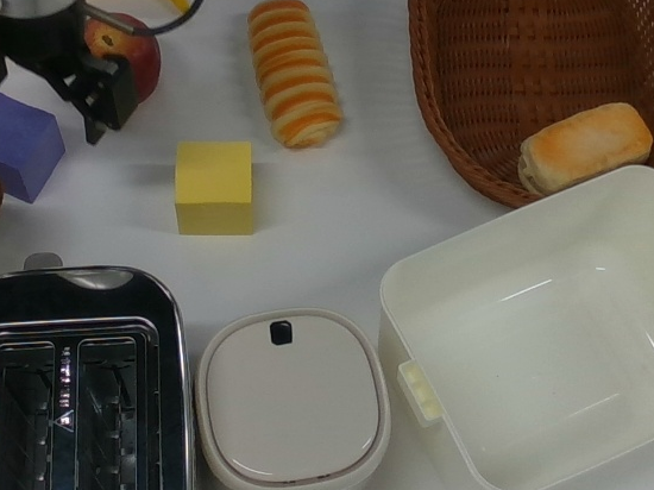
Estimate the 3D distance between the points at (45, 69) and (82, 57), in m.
0.028
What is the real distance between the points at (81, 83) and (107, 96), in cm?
3.7
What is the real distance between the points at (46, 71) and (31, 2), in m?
0.101
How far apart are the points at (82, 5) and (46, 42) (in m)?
0.035
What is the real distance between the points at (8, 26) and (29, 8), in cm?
3.4
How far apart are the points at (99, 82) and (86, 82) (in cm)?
4.3
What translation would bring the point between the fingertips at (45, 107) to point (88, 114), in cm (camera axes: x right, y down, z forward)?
4.4, 1.3, -5.3
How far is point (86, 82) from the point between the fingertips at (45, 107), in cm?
7.6
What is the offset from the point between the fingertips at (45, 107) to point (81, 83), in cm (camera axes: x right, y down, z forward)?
4.1, -0.9, -6.4
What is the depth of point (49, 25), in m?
0.687
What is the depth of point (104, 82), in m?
0.732
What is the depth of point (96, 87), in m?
0.743
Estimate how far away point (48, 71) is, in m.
0.747
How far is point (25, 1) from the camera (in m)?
0.650
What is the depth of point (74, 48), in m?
0.728
